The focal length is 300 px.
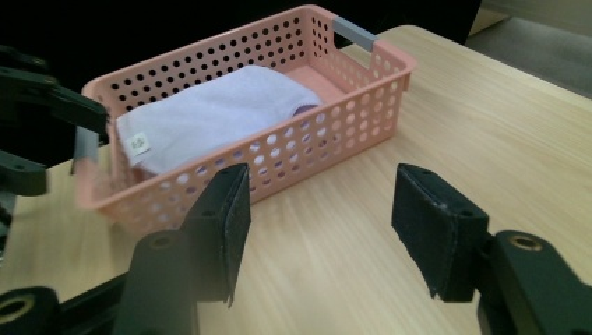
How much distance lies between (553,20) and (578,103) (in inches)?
44.93

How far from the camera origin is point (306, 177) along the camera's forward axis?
11.93 inches

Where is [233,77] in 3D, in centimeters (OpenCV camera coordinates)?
(-7.3, -10.7, 36.0)

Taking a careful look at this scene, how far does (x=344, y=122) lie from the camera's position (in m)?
0.270

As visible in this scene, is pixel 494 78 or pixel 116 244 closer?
pixel 116 244

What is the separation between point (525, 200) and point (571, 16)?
1267 millimetres

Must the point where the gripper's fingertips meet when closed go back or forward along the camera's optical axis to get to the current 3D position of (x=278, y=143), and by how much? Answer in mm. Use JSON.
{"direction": "forward", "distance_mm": 140}

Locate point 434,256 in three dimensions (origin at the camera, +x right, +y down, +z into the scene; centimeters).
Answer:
(3.6, 2.3, 7.8)

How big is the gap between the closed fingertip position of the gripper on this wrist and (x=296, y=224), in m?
0.165

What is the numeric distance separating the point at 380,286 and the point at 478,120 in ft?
0.703

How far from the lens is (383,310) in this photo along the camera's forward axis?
0.695ft

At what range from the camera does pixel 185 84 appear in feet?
1.269

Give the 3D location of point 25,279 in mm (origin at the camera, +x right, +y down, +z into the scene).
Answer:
(-246, 103, 276)

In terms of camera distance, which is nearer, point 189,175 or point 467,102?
point 189,175

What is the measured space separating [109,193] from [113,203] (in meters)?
0.049

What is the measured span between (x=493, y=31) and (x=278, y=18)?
1.696 m

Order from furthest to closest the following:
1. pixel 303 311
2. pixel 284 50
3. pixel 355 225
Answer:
pixel 284 50 → pixel 355 225 → pixel 303 311

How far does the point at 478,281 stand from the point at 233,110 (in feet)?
0.998

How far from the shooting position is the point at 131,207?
222mm

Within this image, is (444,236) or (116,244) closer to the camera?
(444,236)

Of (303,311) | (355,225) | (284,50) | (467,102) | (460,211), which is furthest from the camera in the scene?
(284,50)

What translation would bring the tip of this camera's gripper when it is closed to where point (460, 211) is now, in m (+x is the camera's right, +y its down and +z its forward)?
(0.029, 0.004, -0.042)

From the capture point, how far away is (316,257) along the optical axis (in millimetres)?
246

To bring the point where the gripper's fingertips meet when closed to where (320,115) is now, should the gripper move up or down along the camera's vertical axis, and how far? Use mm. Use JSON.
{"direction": "up", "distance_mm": 51}

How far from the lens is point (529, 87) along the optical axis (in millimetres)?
344

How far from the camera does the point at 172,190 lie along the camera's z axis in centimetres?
23.2

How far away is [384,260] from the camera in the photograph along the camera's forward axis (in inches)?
9.26
